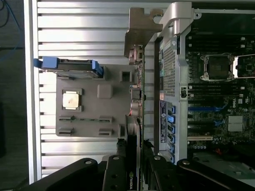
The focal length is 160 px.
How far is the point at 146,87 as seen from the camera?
47.7 centimetres

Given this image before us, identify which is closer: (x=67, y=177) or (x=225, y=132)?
(x=67, y=177)

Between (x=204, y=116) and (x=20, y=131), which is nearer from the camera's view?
(x=204, y=116)

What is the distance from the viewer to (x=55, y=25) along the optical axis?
0.463 m

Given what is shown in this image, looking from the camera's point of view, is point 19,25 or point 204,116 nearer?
point 204,116

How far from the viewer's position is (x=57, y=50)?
466 millimetres

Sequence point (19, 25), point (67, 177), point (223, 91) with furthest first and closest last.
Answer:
point (19, 25)
point (223, 91)
point (67, 177)

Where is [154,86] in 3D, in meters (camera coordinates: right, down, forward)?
(0.075, -0.025, 0.462)

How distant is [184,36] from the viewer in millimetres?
320

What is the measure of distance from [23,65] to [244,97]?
1.453 m

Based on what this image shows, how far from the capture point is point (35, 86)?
464mm

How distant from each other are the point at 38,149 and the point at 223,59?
0.590 m

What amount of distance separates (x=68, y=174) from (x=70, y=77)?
0.379 m

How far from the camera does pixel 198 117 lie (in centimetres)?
46.4

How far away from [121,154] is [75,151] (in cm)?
40.4

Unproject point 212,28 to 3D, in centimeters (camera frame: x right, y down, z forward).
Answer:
(21.3, -16.9, 41.0)

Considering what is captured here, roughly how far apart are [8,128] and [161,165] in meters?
1.583

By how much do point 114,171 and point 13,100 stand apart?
4.991 feet

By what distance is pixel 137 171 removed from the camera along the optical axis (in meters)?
0.131

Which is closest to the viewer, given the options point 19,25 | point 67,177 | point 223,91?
point 67,177

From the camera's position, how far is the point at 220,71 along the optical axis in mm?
460

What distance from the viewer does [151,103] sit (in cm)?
47.8

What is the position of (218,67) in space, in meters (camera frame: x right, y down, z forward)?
(0.258, -0.078, 0.460)
